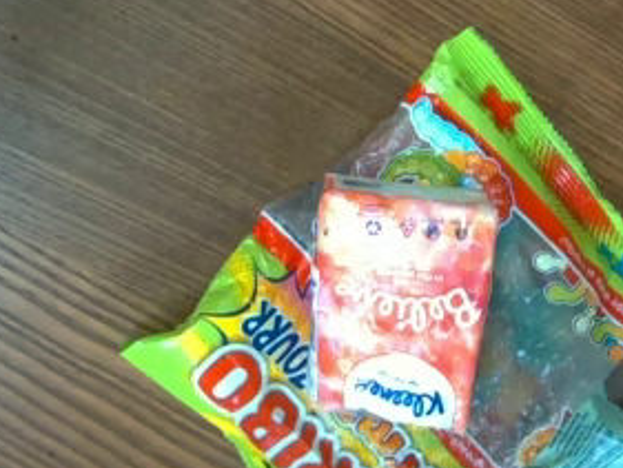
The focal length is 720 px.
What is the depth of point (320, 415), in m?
0.24
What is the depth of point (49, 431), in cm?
26.8
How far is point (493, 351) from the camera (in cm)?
23.8
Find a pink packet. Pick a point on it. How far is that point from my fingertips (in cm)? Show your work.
Where the fingertips would meet: at (284, 393), depth: about 9.5 cm
Pink packet: at (404, 234), depth: about 20.7 cm
Ahead = object depth - fingertip depth = 20.7 - 9.5 = 11.2 cm
Right of the fingertips: about 3.3 cm
Down from the fingertips: about -0.6 cm
Straight-line distance = sqrt(ahead^2 + right^2 + down^2) = sqrt(11.2^2 + 3.3^2 + (-0.6)^2) = 11.7 cm
